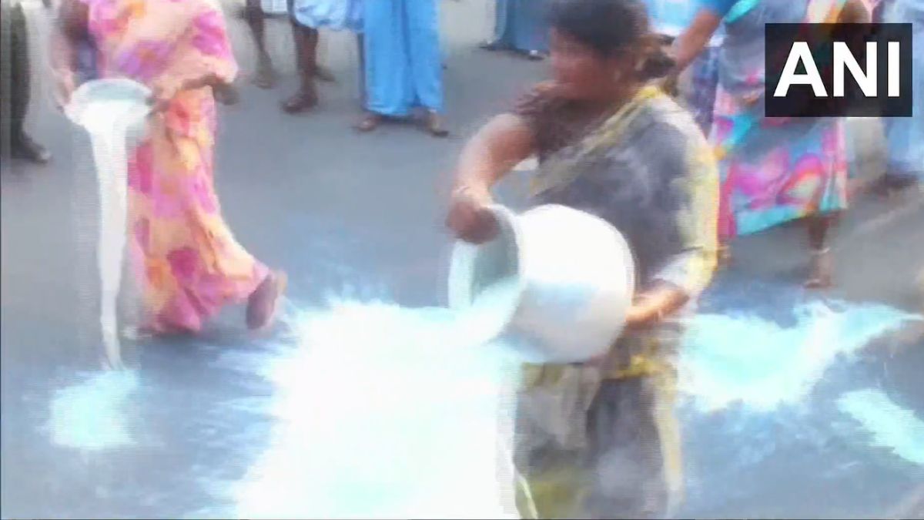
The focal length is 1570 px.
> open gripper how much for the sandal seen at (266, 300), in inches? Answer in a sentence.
The physical width of the sandal seen at (266, 300) comes out to 3 inches.
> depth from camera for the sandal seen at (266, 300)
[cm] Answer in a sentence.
From the viewpoint of this photo, the sandal seen at (266, 300) is 416 centimeters away.
